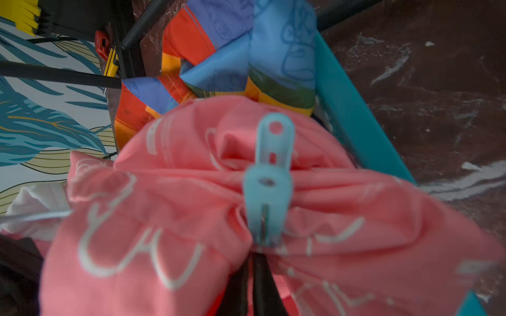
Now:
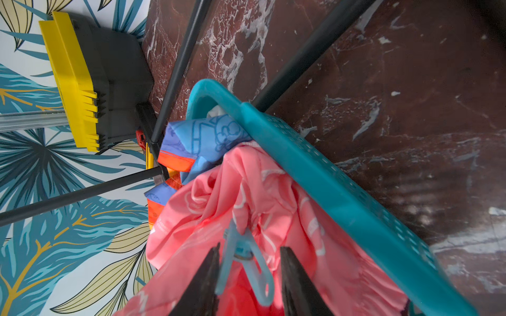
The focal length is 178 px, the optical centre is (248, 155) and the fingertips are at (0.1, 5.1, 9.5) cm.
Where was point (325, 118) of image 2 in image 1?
[350, 58]
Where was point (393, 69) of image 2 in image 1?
[438, 18]
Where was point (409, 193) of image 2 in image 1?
[403, 145]
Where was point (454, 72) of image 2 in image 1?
[488, 34]
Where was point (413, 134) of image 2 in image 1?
[429, 88]
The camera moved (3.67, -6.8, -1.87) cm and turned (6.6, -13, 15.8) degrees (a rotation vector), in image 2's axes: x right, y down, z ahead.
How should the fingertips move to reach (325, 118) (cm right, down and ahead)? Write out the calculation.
Match in image 1: (350, 58)
Lens distortion: small
Without the rotation = (350, 58) rotated by (-6.6, 13, -15.8) degrees = (370, 40)
Parallax in y = 40 - 118 = -78 px
Pixels from centre = 40 - 155 = -115 px
Depth = (focal length * move down - pixels from centre * move ahead) / parallax = (178 * (-6.8) - (-115) * (-1.87)) / (-78) = (-1210.4 - 215.05) / (-78) = -1425.45 / (-78) = 18.3 cm
Right of the camera ~ 7.9 cm
Down from the camera ~ -3.5 cm
Offset = (right, down, depth) - fingertips = (7.9, -3.5, 18.3) - (0.1, 5.1, 9.5) = (7.8, -8.6, 8.8) cm
Between the fingers? no
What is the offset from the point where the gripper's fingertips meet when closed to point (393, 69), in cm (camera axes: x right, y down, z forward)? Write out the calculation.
Match in image 1: (438, 18)
Lens distortion: small
Without the rotation = (438, 18) rotated by (-6.6, 13, -15.8) degrees = (464, -43)
Parallax in y = -43 - 69 = -112 px
Pixels from centre = -43 - 155 = -198 px
Depth = (focal length * move down - pixels from centre * move ahead) / parallax = (178 * (-6.8) - (-198) * (-1.87)) / (-112) = (-1210.4 - 370.26) / (-112) = -1580.66 / (-112) = 14.1 cm
Right of the camera ~ 11.5 cm
Down from the camera ~ -6.3 cm
Offset = (right, down, depth) - fingertips = (11.5, -6.3, 14.1) - (0.1, 5.1, 9.5) = (11.4, -11.4, 4.6) cm
Between the fingers? no
